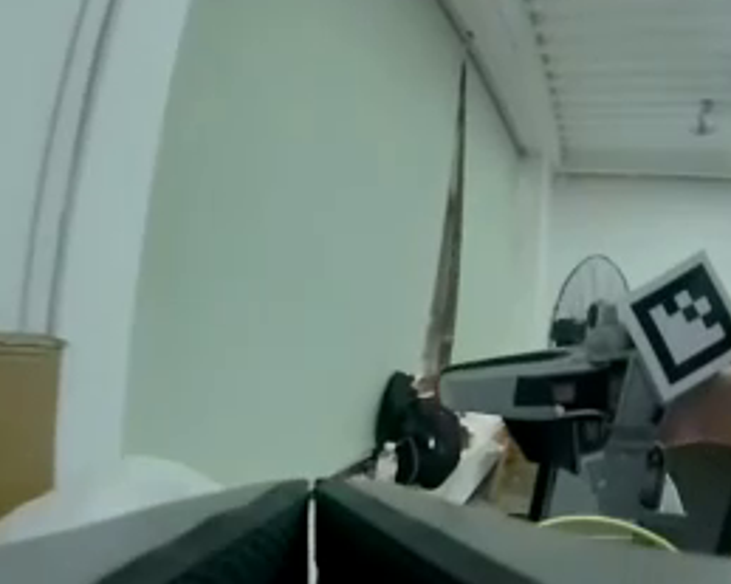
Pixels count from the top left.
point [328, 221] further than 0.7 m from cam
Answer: Yes.
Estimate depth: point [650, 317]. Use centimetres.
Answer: Approximately 22.5 cm.
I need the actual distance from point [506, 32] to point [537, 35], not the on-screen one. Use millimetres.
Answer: Approximately 446 mm.
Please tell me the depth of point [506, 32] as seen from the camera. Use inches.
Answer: Approximately 82.2 in.
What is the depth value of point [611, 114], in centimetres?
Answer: Approximately 313.2 cm.
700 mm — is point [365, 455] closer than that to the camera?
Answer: No.
